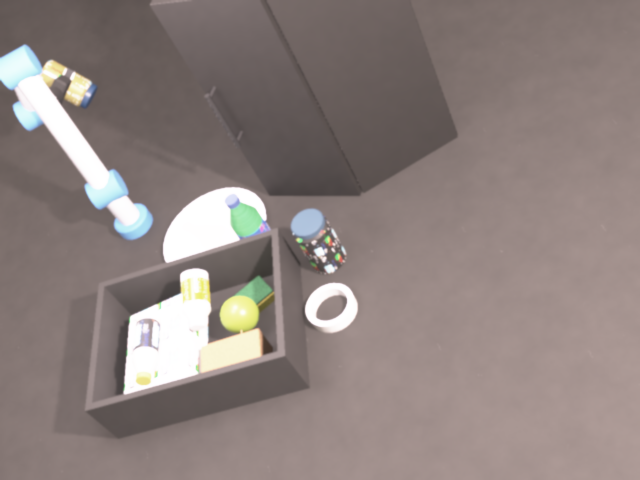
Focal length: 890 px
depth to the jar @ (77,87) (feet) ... 7.0
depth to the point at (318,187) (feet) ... 6.3
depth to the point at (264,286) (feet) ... 5.9
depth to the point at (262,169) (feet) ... 6.3
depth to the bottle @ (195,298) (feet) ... 5.6
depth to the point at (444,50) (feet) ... 6.8
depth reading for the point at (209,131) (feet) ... 7.3
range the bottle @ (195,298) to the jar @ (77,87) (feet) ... 2.3
